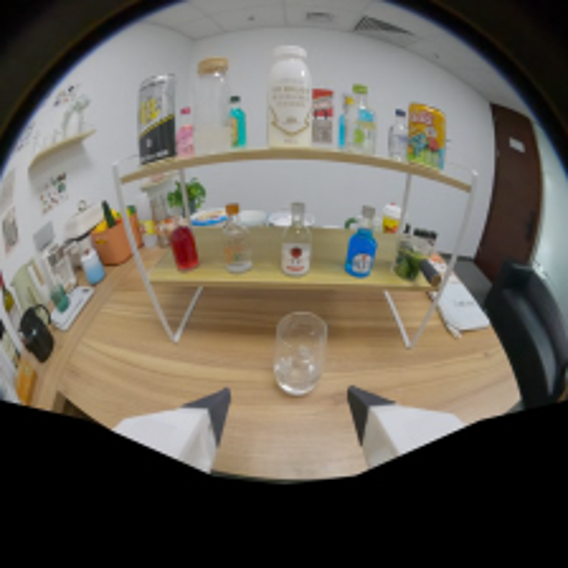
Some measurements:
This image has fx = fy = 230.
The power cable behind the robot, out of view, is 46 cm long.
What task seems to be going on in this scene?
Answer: The robot seems to be getting ready to make a drink.
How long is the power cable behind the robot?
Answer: The power cable is 46 cm long.
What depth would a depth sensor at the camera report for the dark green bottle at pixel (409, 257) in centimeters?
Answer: 28.0cm.
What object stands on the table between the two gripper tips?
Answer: It is an empty clear drinking glass.
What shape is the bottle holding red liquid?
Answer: Rounded body with a narrow neck
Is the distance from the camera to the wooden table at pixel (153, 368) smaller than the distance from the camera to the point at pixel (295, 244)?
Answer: No.
